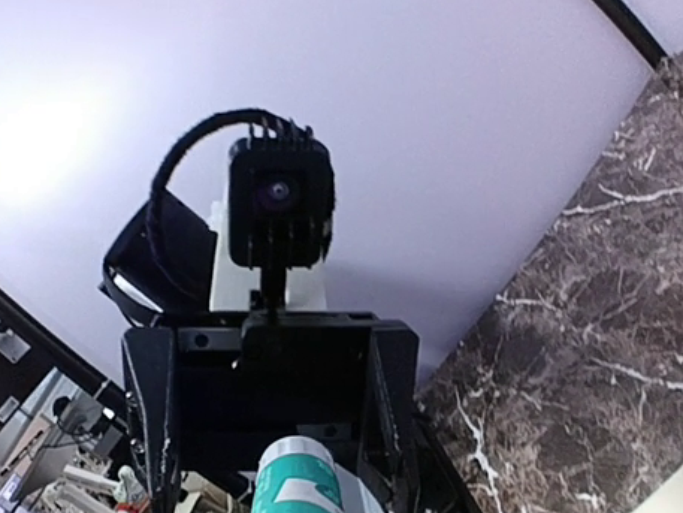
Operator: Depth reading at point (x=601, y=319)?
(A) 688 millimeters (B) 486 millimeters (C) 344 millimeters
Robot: (B) 486 millimeters
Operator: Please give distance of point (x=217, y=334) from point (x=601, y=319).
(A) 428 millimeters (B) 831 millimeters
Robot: (A) 428 millimeters
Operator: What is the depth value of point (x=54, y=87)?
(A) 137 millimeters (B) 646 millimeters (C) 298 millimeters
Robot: (B) 646 millimeters
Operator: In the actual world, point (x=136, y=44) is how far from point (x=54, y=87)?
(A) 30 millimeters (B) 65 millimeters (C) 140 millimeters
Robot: (C) 140 millimeters
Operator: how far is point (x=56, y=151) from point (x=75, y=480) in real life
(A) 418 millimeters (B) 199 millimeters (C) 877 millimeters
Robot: (C) 877 millimeters
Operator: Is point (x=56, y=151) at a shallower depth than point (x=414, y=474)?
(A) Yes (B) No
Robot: (B) No
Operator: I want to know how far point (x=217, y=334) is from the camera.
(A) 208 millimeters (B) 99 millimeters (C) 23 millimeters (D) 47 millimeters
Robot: (A) 208 millimeters
